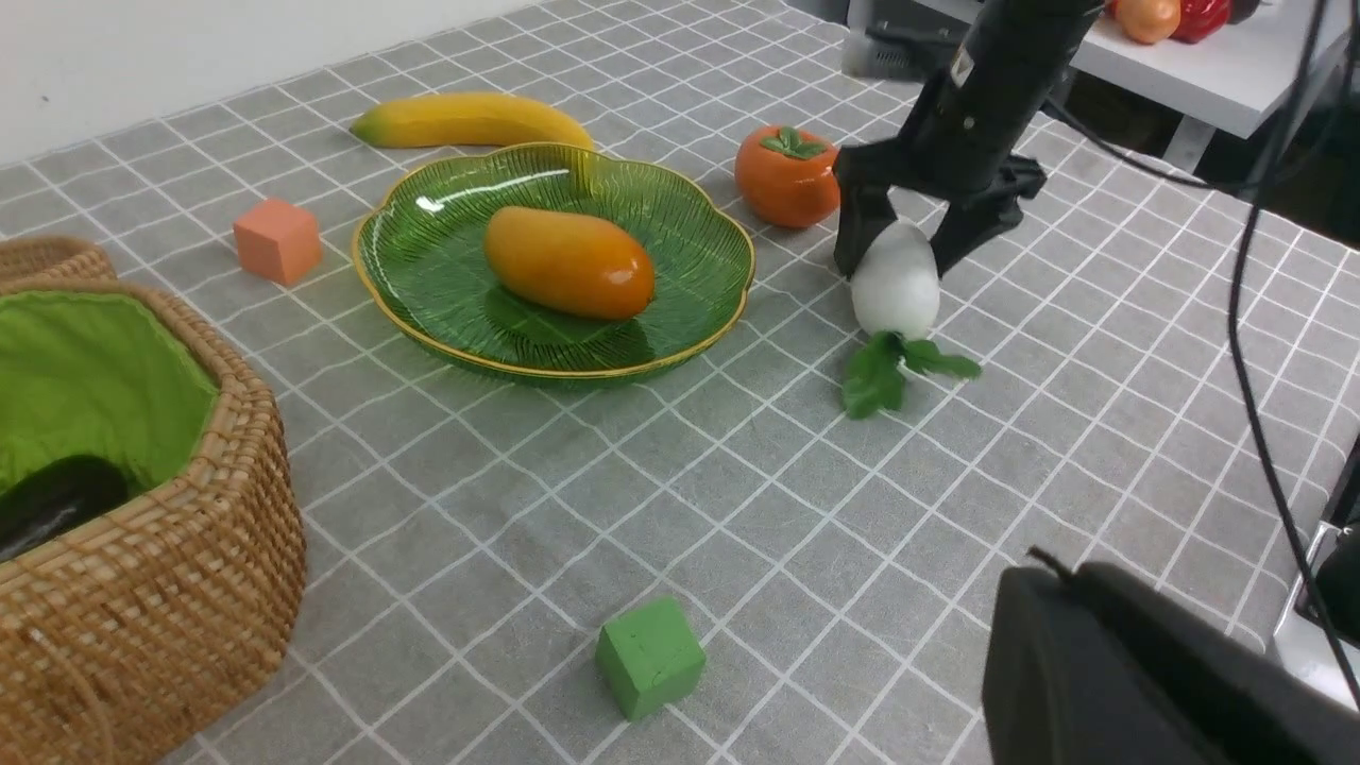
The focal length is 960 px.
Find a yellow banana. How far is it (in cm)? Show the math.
Pixel: (441, 118)
Edge pixels: (357, 119), (576, 121)
Apparent size = sqrt((576 - 357)^2 + (121 - 119)^2) = 219 px
Real size: about 17.8 cm
Distance = focal length * real size / apparent size = 960 * 17.8 / 219 = 78.0 cm
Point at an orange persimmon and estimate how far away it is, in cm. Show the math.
Pixel: (786, 182)
Edge pixels: (787, 126), (787, 226)
Apparent size = 226 - 126 = 100 px
Real size: about 7.9 cm
Distance = focal length * real size / apparent size = 960 * 7.9 / 100 = 75.8 cm
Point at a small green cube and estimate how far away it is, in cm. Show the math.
Pixel: (649, 651)
Edge pixels: (627, 612), (672, 701)
Apparent size = sqrt((672 - 627)^2 + (701 - 612)^2) = 100 px
Real size: about 4.5 cm
Distance = focal length * real size / apparent size = 960 * 4.5 / 100 = 43.2 cm
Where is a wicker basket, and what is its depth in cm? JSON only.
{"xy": [149, 604], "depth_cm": 34.3}
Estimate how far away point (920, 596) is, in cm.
51.6
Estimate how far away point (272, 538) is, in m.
0.39
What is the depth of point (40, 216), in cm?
66.6
